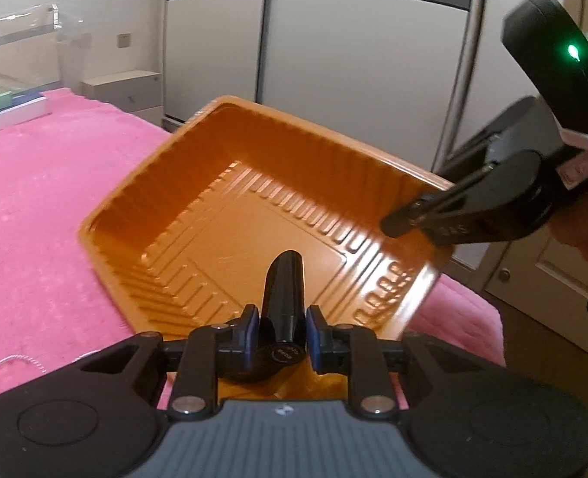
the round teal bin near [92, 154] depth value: Not found
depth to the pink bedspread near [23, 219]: 320 millimetres
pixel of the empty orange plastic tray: [249, 202]
